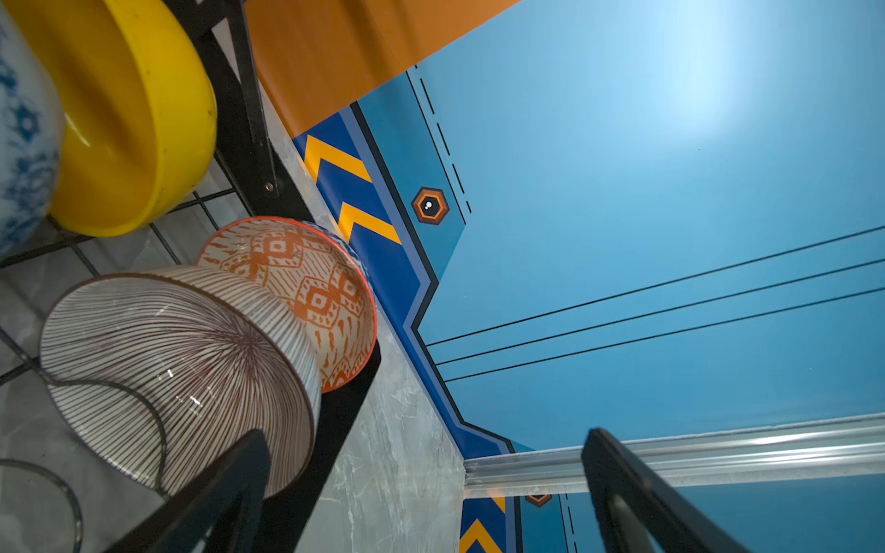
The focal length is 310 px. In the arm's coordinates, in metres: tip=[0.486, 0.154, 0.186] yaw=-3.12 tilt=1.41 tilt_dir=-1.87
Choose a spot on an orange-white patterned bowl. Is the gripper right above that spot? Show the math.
Orange-white patterned bowl: at (281, 252)
Going straight down, the gripper lands at: (114, 496)
Error right in the picture ≈ 0.000 m
Error up in the picture ≈ 0.136 m
Picture right, in the arm's axes = (cos(yaw), sin(yaw)) = (cos(-3.12), sin(-3.12)) = (-1.000, -0.022)
Picture up, in the arm's axes = (-sin(yaw), cos(yaw)) = (0.022, -1.000)
Move = error right · picture right + error up · picture up = 0.000 · (-1.000, -0.022) + 0.136 · (0.022, -1.000) = (0.003, -0.136) m
Target = tip + move = (0.486, 0.154) + (0.003, -0.136) = (0.489, 0.018) m
Length of the move = √(0.003² + (-0.136)²) = 0.136 m
Lined up (within 0.02 m)? 0.136 ≥ 0.02, so no
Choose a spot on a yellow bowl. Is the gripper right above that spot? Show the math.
Yellow bowl: at (112, 187)
Going straight down, the gripper lands at: (114, 496)
Error right in the picture ≈ -0.086 m
Error up in the picture ≈ 0.096 m
Picture right, in the arm's axes = (cos(yaw), sin(yaw)) = (cos(-3.12), sin(-3.12)) = (-1.000, -0.022)
Picture up, in the arm's axes = (-sin(yaw), cos(yaw)) = (0.022, -1.000)
Move = error right · picture right + error up · picture up = -0.086 · (-1.000, -0.022) + 0.096 · (0.022, -1.000) = (0.088, -0.094) m
Target = tip + move = (0.486, 0.154) + (0.088, -0.094) = (0.574, 0.060) m
Length of the move = √(0.088² + (-0.094)²) = 0.129 m
Lined up (within 0.02 m)? 0.129 ≥ 0.02, so no
